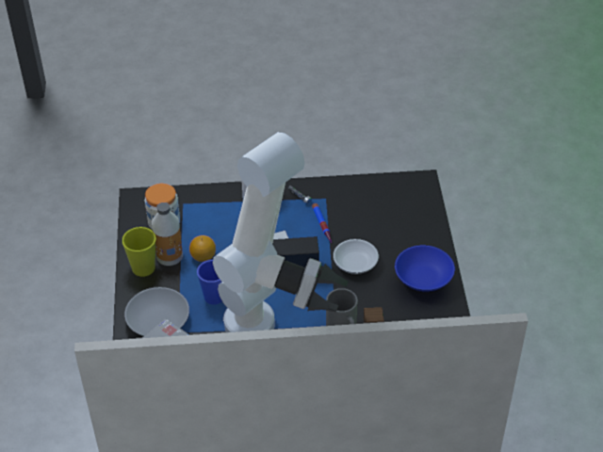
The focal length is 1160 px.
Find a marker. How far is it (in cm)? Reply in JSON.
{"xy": [321, 220], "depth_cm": 289.3}
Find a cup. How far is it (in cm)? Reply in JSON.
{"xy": [209, 282], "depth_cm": 265.5}
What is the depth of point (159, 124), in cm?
410.6
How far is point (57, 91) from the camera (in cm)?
423.7
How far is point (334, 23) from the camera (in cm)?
451.5
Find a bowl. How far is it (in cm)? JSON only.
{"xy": [155, 309], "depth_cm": 271.3}
